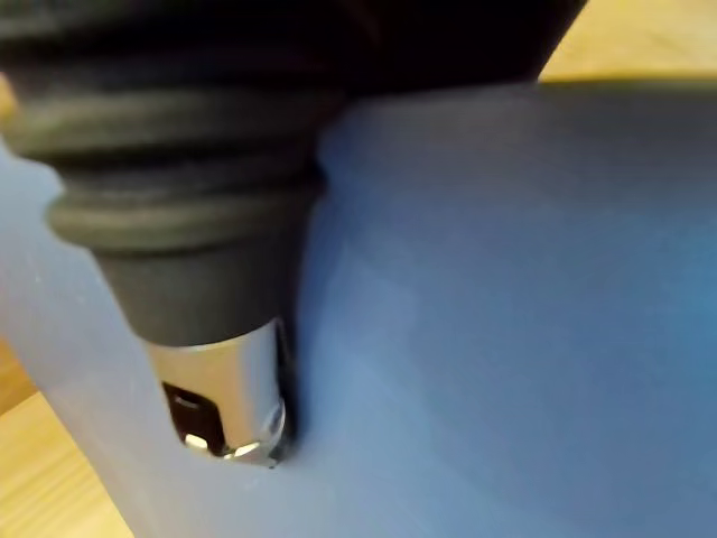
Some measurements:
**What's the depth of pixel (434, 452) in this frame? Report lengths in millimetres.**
81

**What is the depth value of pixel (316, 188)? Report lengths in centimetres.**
6.1

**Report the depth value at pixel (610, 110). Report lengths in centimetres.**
6.0

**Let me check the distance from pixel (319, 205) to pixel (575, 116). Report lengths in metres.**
0.051

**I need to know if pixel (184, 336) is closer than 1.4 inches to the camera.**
nope

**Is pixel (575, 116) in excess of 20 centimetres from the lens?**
nope

